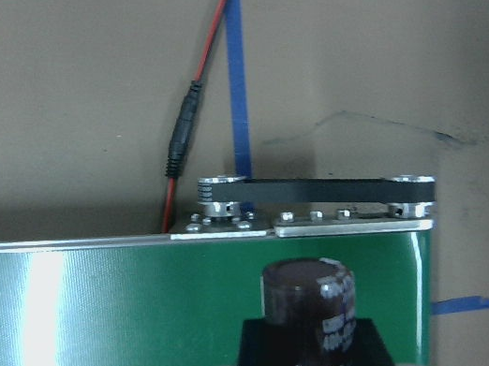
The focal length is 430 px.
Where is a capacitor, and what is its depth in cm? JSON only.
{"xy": [308, 293], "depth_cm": 13.2}
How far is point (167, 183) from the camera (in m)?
0.267
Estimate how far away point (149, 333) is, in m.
0.209
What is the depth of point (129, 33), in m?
0.257
